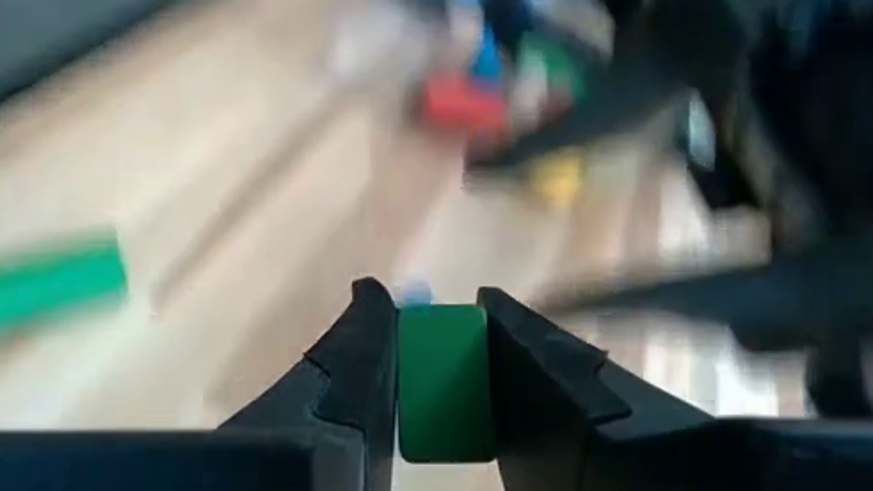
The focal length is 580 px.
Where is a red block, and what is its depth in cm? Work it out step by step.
Position in the image: (463, 107)
Opposite edges: (424, 97), (505, 108)
Span in the image = √((505 - 424)² + (108 - 97)²) = 82 px
Real span ≈ 6.1 cm
Depth = focal length × real span / span in the image = 580 × 6.1 / 82 = 43.1 cm
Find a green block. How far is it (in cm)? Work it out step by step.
Position in the image: (441, 331)
Opposite edges: (446, 306), (446, 461)
Span in the image = 461 - 306 = 155 px
Real span ≈ 2.4 cm
Depth = focal length × real span / span in the image = 580 × 2.4 / 155 = 9.0 cm
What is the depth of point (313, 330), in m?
0.304
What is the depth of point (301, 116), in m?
0.397
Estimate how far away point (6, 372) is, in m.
0.246
